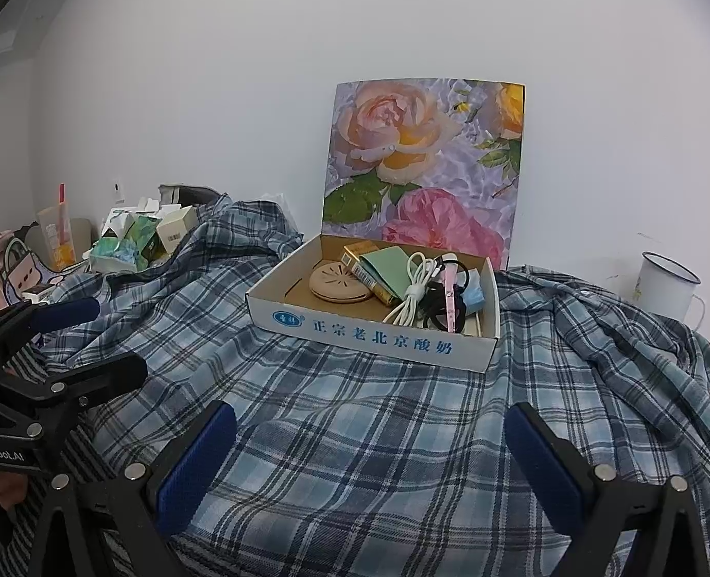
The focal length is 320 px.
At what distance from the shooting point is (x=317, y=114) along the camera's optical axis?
488 millimetres

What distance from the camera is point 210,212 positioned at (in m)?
0.559

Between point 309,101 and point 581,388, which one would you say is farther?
point 309,101

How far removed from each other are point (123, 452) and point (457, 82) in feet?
1.808

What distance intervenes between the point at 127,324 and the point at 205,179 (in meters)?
0.443

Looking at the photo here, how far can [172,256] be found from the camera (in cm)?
43.2

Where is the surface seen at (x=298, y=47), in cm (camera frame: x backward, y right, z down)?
(-44.6, -10.7, -43.9)

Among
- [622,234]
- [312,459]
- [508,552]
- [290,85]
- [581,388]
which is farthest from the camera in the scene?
[290,85]

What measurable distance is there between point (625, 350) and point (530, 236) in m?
0.253

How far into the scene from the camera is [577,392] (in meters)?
0.216

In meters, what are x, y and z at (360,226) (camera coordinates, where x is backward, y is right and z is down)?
(-0.479, 0.007, -0.095)

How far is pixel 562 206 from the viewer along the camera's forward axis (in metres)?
0.396

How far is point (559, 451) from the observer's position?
0.212 feet

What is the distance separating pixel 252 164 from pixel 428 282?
45.2cm

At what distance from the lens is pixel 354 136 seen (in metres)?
0.453

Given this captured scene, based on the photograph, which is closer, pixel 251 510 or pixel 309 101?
pixel 251 510

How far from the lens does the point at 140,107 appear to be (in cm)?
63.9

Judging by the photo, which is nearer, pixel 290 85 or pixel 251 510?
pixel 251 510

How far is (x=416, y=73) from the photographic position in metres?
0.401

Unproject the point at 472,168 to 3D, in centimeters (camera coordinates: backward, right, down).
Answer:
(-38.6, 15.7, -16.4)

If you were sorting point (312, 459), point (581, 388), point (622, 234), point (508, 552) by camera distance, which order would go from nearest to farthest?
1. point (508, 552)
2. point (312, 459)
3. point (581, 388)
4. point (622, 234)

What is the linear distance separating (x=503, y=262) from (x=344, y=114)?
1.083 ft

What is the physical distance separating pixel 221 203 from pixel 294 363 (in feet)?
1.370
